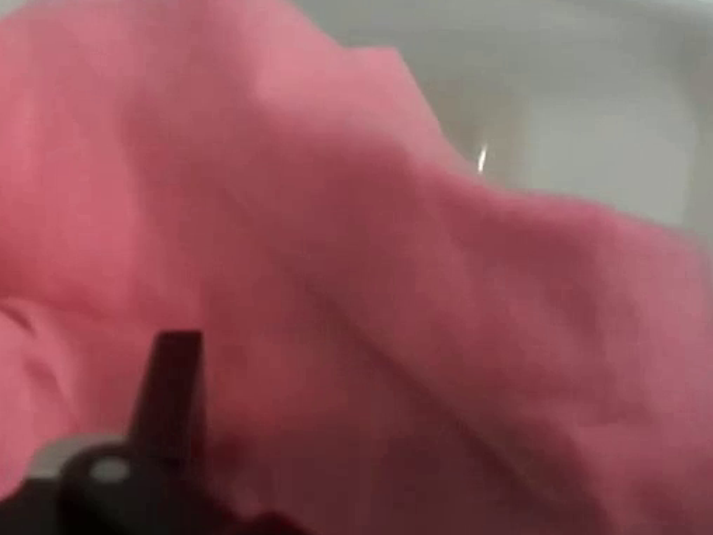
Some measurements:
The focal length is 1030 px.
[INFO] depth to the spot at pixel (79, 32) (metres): 0.18
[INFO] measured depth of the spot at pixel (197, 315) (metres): 0.17
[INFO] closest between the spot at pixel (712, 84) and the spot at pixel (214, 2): spot at pixel (214, 2)
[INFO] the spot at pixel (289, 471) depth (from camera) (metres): 0.15
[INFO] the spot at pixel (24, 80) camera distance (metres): 0.22
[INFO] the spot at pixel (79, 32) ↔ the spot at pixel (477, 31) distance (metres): 0.10
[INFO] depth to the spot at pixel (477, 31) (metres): 0.25
